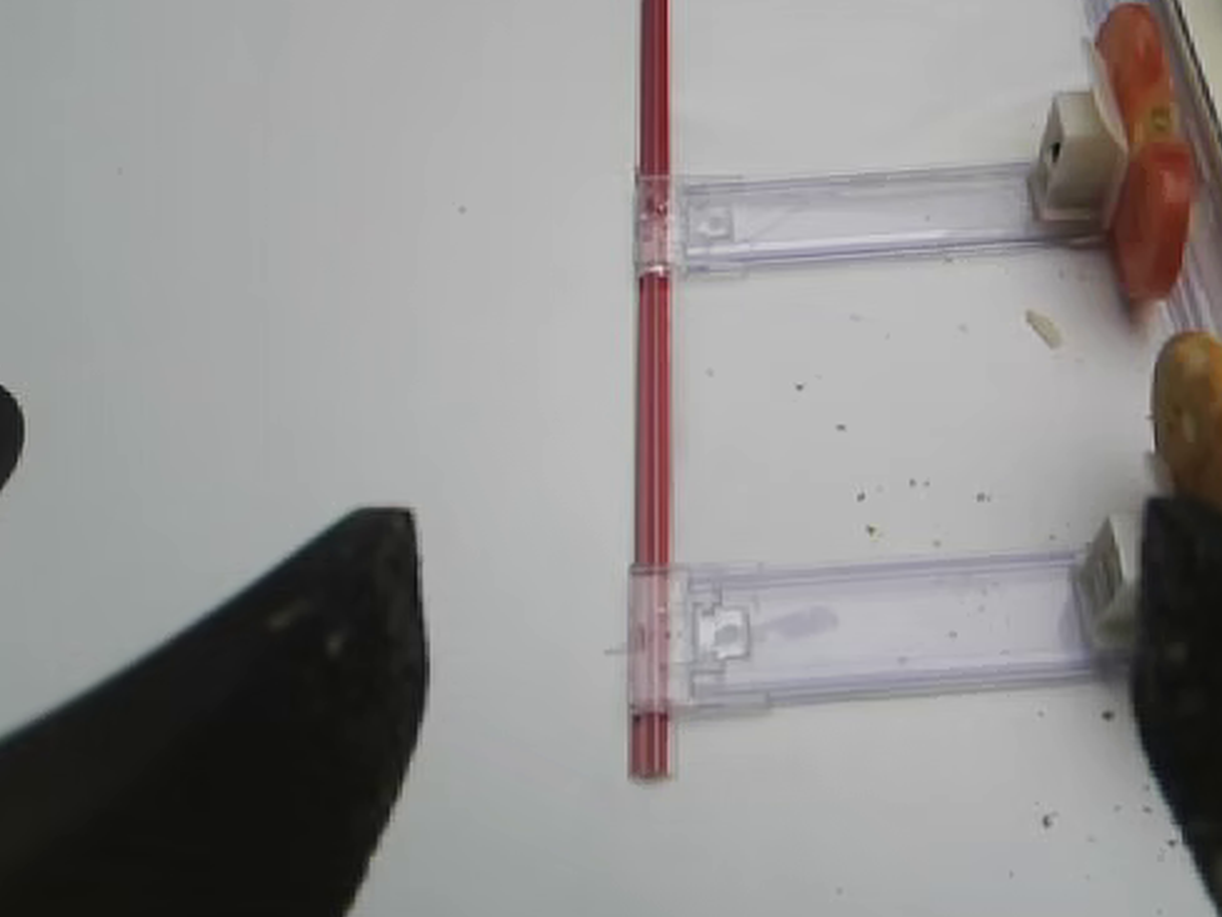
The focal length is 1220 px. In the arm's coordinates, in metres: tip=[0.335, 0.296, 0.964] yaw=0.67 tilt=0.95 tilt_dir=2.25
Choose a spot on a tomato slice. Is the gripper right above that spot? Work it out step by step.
Tomato slice: at (1150, 226)
Where the gripper would land: (780, 893)
Gap right in the picture ≈ 0.107 m
Gap up in the picture ≈ 0.164 m
Picture right, in the arm's axes = (cos(yaw), sin(yaw)) = (cos(0.67), sin(0.67)) = (0.784, 0.621)
Picture up, in the arm's axes = (-sin(yaw), cos(yaw)) = (-0.621, 0.784)
Move = gap right × picture right + gap up × picture up = 0.107 × (0.784, 0.621) + 0.164 × (-0.621, 0.784) = (-0.018, 0.195) m
Target = tip + move = (0.335, 0.296) + (-0.018, 0.195) = (0.317, 0.491) m
Length of the move = √((-0.018)² + 0.195²) = 0.196 m
Lined up (within 0.02 m)? 0.196 ≥ 0.02, so no
